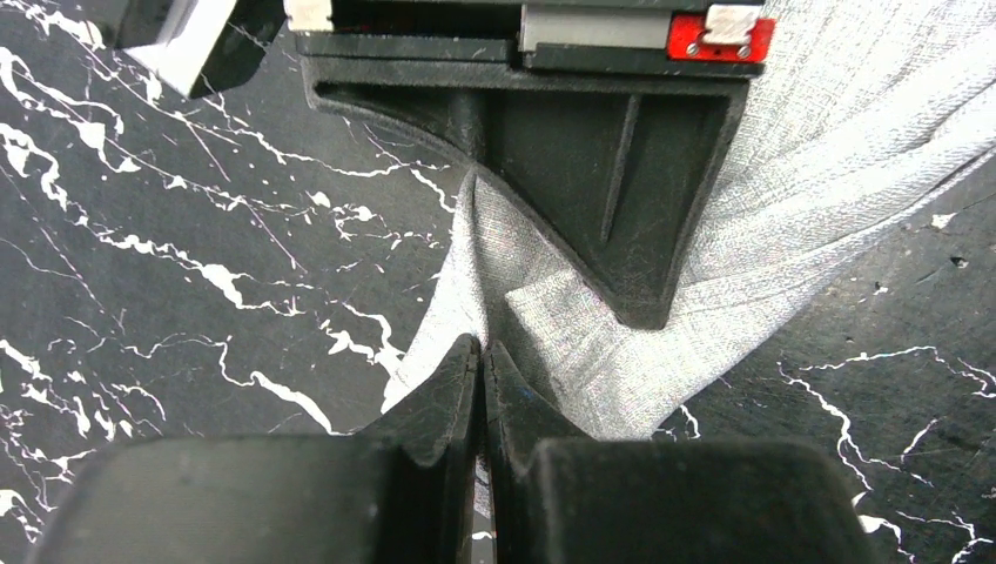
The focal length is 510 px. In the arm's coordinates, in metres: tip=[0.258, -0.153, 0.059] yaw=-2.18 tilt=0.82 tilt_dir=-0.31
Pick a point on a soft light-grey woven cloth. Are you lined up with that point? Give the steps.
Soft light-grey woven cloth: at (866, 134)
Spot straight below the gripper: (500, 334)
Error right in the picture ≈ 0.104 m
Error up in the picture ≈ 0.061 m
Picture right, in the arm's axes = (cos(yaw), sin(yaw)) = (cos(-2.18), sin(-2.18)) = (-0.572, -0.820)
Picture up, in the arm's axes = (-sin(yaw), cos(yaw)) = (0.820, -0.572)
Move = error right · picture right + error up · picture up = 0.104 · (-0.572, -0.820) + 0.061 · (0.820, -0.572) = (-0.009, -0.120) m
New position = tip + move = (0.258, -0.153) + (-0.009, -0.120) = (0.249, -0.273) m
Length of the move = √((-0.009)² + (-0.120)²) = 0.120 m
Lined up (within 0.02 m)? 0.120 ≥ 0.02, so no
